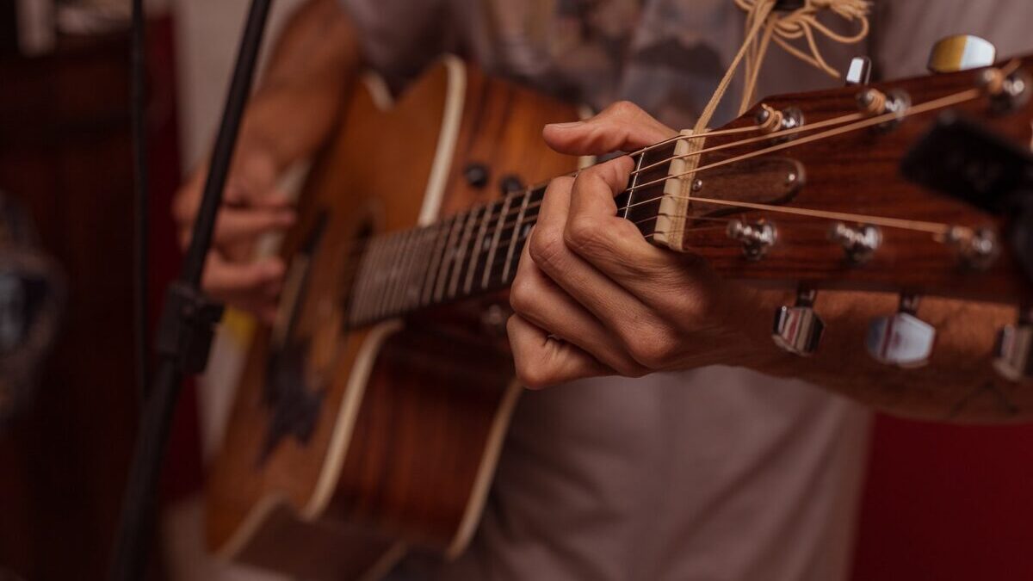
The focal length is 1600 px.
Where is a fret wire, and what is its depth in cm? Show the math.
Position in the image: (496, 239)
Edge pixels: (482, 287), (510, 191)
Apparent span = √((510 - 482)² + (287 - 191)²) = 100 px
Actual span ≈ 4.9 cm
Distance = focal length · actual span / apparent span = 1600 · 4.9 / 100 = 78.4 cm
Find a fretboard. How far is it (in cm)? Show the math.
Position in the image: (472, 248)
Edge pixels: (351, 294), (664, 174)
Apparent span = √((664 - 351)² + (294 - 174)²) = 335 px
Actual span ≈ 17.8 cm
Distance = focal length · actual span / apparent span = 1600 · 17.8 / 335 = 85.0 cm
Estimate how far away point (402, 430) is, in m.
1.004
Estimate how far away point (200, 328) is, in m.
0.831
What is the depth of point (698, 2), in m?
0.877
